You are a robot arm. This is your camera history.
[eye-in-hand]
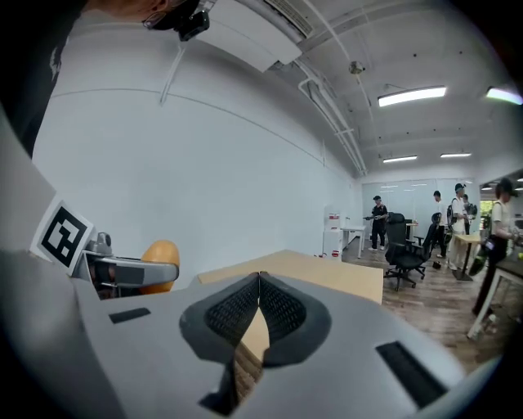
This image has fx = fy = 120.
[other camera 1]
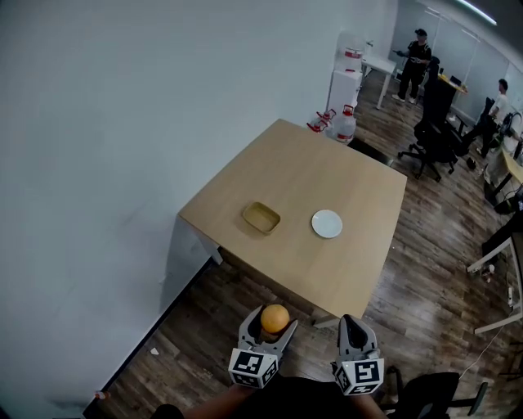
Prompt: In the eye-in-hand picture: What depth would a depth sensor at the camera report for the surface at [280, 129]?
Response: 1301 mm

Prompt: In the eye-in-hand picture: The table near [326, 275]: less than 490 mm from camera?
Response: no

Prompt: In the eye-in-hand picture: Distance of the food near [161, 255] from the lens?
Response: 134 mm

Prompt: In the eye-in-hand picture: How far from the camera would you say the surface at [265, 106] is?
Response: 1145 mm

